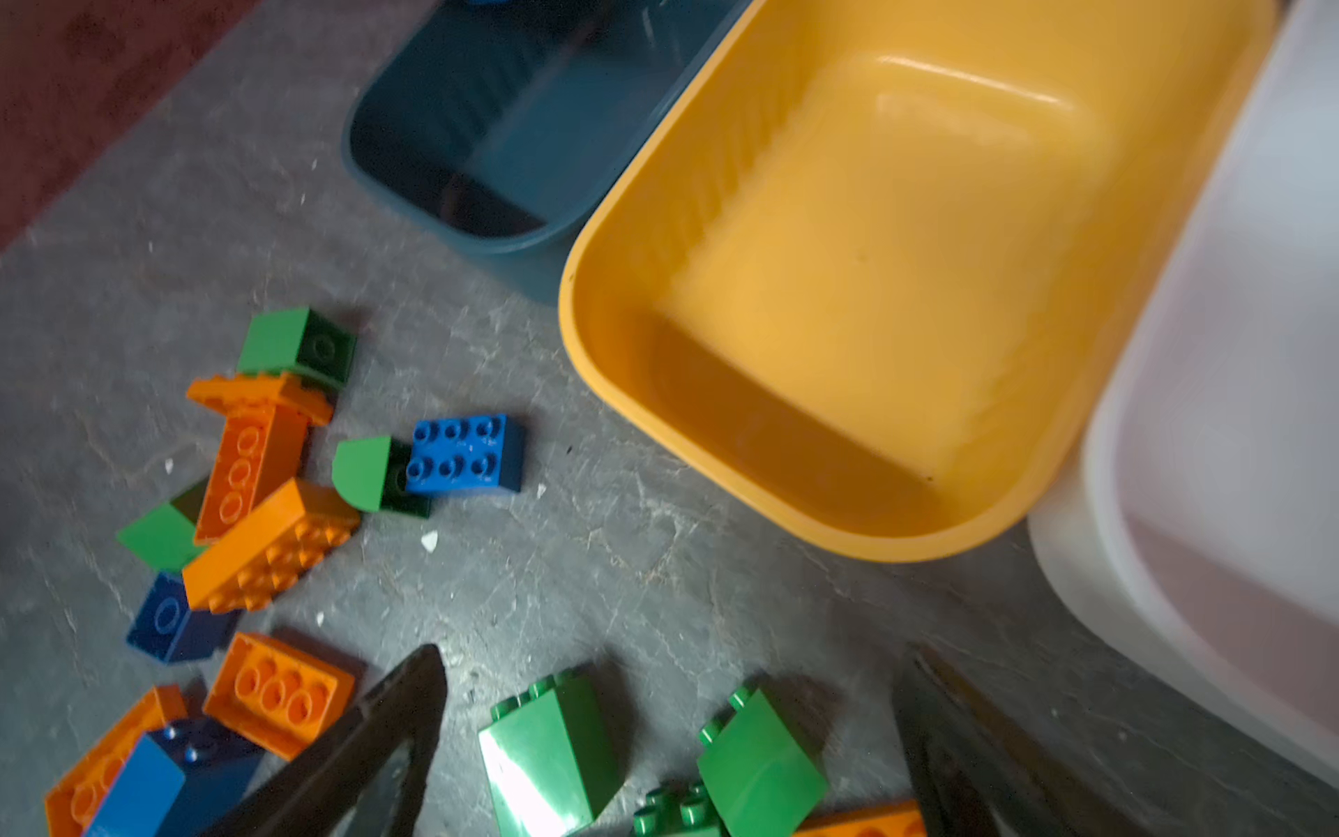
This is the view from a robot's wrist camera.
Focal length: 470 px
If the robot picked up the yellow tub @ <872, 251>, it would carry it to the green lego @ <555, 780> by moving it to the left in the frame.
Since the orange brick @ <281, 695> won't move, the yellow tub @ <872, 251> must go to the left in the image to meet it.
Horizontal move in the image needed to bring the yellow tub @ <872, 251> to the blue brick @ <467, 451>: left.
